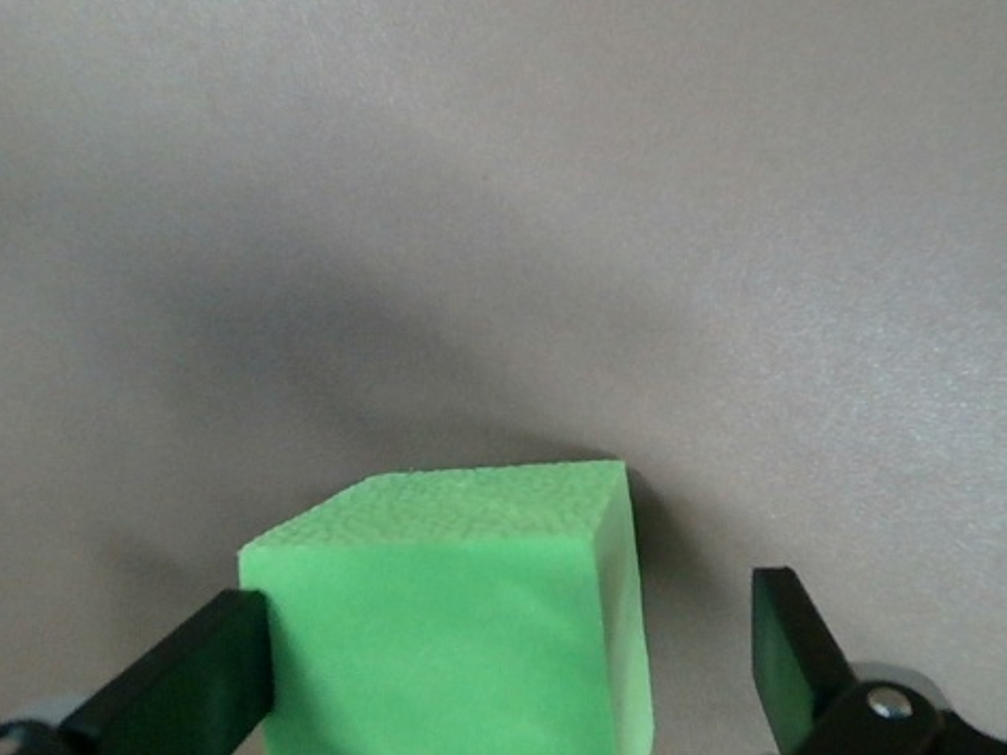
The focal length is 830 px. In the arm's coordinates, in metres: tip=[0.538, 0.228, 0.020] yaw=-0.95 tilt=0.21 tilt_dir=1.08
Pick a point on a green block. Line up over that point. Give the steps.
Green block: at (444, 643)
Going straight down, the gripper lands at: (512, 583)
Offset right in the picture ≈ -0.006 m
Offset up in the picture ≈ 0.000 m
Picture right, in the arm's axes = (cos(yaw), sin(yaw)) = (cos(-0.95), sin(-0.95)) = (0.582, -0.813)
Picture up, in the arm's axes = (-sin(yaw), cos(yaw)) = (0.813, 0.582)
Move = offset right × picture right + offset up × picture up = -0.006 × (0.582, -0.813) + 0.000 × (0.813, 0.582) = (-0.003, 0.005) m
Goal = tip + move = (0.538, 0.228) + (-0.003, 0.005) = (0.535, 0.233) m
Distance to move = √((-0.003)² + 0.005²) = 0.006 m
Lined up before the move (within 0.02 m)? 0.006 < 0.02, so yes
